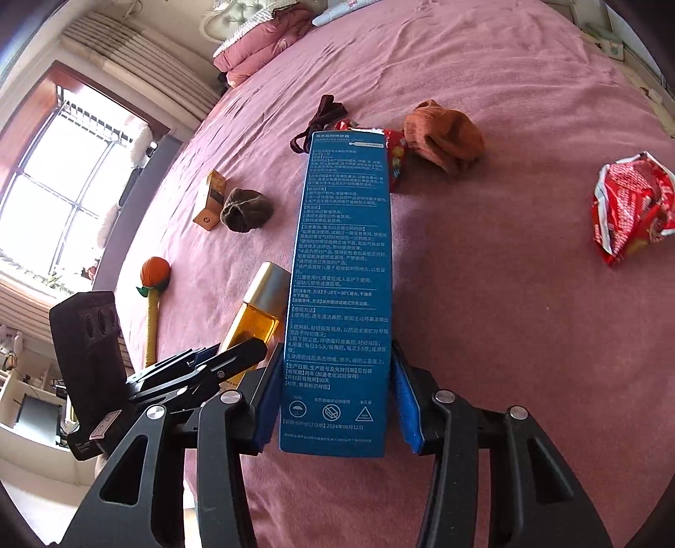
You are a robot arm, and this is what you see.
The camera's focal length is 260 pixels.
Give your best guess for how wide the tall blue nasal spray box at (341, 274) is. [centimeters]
4.4 cm.
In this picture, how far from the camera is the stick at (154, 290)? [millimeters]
439 mm.
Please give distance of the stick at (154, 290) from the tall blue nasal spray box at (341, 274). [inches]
19.6 in.
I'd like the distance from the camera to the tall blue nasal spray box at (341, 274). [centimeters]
11.4 cm.
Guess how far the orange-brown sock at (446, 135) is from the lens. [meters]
0.132 m.
